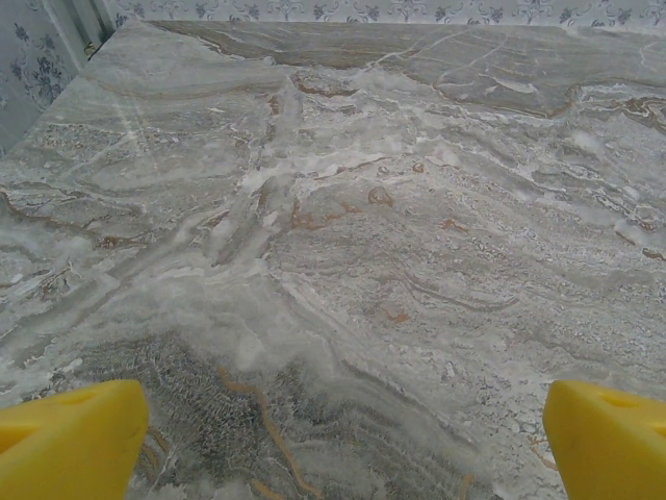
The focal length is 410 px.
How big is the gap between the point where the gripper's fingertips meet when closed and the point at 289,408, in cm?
7.1

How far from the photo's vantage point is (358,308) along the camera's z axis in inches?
7.20

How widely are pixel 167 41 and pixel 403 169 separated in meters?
0.255

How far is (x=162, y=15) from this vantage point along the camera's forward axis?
401 mm

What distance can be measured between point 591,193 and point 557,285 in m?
0.073

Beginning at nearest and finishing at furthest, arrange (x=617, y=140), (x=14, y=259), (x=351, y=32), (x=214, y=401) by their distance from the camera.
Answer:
(x=214, y=401)
(x=14, y=259)
(x=617, y=140)
(x=351, y=32)

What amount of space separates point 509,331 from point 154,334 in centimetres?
15.3

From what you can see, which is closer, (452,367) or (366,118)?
(452,367)

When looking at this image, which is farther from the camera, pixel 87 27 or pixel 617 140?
pixel 87 27

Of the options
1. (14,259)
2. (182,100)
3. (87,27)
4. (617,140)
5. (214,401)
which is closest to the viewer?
(214,401)

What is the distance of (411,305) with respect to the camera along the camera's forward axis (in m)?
0.183

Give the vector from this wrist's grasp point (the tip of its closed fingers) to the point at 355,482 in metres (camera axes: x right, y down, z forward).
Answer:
(0.005, 0.045, 0.047)

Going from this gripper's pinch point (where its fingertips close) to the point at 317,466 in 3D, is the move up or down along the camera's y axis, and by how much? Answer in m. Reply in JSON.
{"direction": "down", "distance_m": 0.041}

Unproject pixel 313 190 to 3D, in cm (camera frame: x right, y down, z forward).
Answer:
(-1.4, -3.4, 23.1)

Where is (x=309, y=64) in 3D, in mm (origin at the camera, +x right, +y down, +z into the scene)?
(-22, -147, 321)

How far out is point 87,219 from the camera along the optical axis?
0.220 meters

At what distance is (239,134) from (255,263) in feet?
0.348

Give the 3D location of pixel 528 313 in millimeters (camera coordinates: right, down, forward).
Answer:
(84, 28, 180)

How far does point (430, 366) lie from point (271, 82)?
0.237 meters

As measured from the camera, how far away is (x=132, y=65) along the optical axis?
0.326 meters

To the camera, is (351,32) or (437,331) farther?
(351,32)

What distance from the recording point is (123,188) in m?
0.235

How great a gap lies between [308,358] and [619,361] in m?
0.127

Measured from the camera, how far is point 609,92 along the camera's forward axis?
0.950 feet

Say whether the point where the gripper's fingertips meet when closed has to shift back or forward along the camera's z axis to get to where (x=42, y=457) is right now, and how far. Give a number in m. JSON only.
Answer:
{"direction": "back", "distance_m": 0.029}

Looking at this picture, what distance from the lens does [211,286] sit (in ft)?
0.628

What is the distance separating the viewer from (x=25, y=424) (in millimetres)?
71
